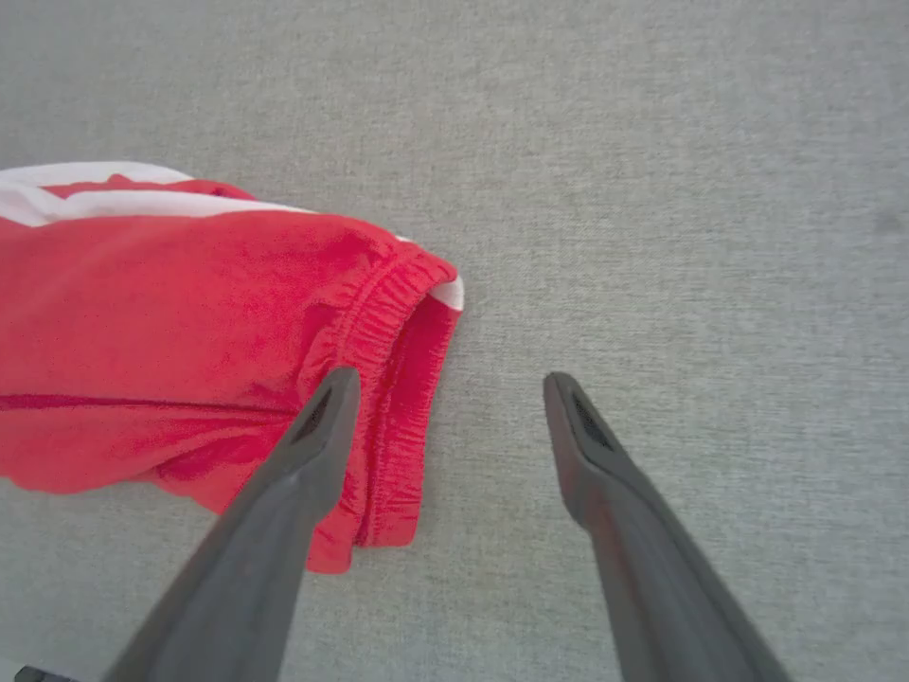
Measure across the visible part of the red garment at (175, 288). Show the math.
Physical size ≈ 12.9 cm
Edge pixels: (124, 480), (204, 181)
Apparent size = √((204 − 124)² + (480 − 181)²) = 310 px
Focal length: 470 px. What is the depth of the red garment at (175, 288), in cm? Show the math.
Distance = focal length × physical size / apparent size = 470 × 12.9 / 310 = 19.6 cm
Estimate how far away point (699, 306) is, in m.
0.153
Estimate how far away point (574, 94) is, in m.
0.175
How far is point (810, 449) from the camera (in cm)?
14.1
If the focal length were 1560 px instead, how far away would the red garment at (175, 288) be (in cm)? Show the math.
Distance = focal length × physical size / apparent size = 1560 × 12.9 / 310 = 64.9 cm
